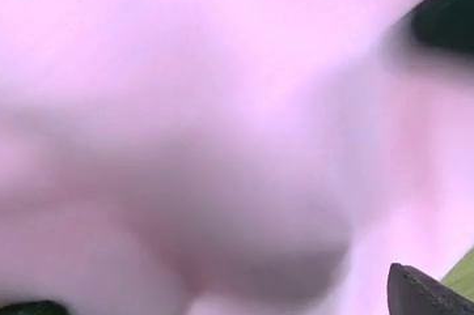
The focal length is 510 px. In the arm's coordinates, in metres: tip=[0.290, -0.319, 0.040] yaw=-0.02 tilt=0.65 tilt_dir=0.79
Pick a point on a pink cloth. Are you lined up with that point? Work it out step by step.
Pink cloth: at (143, 114)
Going straight down, the gripper lands at: (226, 251)
Error right in the picture ≈ -0.022 m
Error up in the picture ≈ 0.048 m
Picture right, in the arm's axes = (cos(yaw), sin(yaw)) = (cos(-0.02), sin(-0.02)) = (1.000, -0.020)
Picture up, in the arm's axes = (-sin(yaw), cos(yaw)) = (0.020, 1.000)
Move = error right × picture right + error up × picture up = -0.022 × (1.000, -0.020) + 0.048 × (0.020, 1.000) = (-0.021, 0.048) m
Target = tip + move = (0.290, -0.319) + (-0.021, 0.048) = (0.269, -0.271) m
Length of the move = √((-0.021)² + 0.048²) = 0.052 m
Lined up (within 0.02 m)? 0.052 ≥ 0.02, so no
